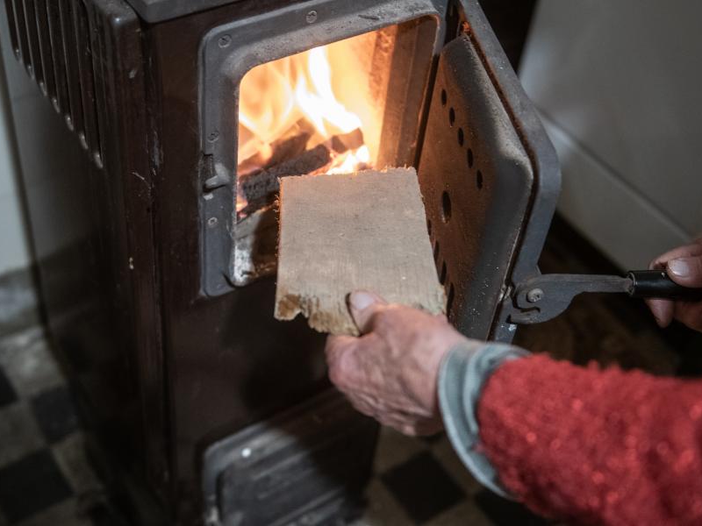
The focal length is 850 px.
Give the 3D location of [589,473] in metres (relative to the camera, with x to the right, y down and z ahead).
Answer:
(0.18, 0.16, 0.66)

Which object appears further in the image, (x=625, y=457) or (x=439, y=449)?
(x=439, y=449)

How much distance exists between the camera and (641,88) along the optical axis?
159cm

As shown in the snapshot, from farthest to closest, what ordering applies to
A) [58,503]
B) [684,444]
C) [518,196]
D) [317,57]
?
[58,503]
[317,57]
[518,196]
[684,444]

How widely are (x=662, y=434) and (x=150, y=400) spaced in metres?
0.73

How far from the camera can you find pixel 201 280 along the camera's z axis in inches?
39.8

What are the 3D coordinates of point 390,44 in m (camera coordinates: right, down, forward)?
(0.05, -0.26, 1.03)

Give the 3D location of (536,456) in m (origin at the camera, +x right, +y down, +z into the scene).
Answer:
(0.14, 0.15, 0.67)

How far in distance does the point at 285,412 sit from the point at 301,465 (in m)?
0.12

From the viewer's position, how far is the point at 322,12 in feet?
2.86

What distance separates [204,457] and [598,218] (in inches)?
39.7

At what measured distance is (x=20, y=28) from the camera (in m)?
1.01

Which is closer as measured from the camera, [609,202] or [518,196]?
[518,196]

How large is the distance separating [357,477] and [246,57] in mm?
913

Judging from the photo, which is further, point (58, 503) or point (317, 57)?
point (58, 503)

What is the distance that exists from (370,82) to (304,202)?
0.31 meters

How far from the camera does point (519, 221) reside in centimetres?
78

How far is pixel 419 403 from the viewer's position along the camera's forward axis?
0.77 meters

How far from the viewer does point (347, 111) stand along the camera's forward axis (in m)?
1.18

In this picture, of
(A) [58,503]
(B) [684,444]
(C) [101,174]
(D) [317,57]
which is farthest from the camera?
(A) [58,503]

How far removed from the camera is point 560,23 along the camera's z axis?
171cm

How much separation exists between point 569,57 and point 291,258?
110 cm

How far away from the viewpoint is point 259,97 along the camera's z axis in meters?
1.12
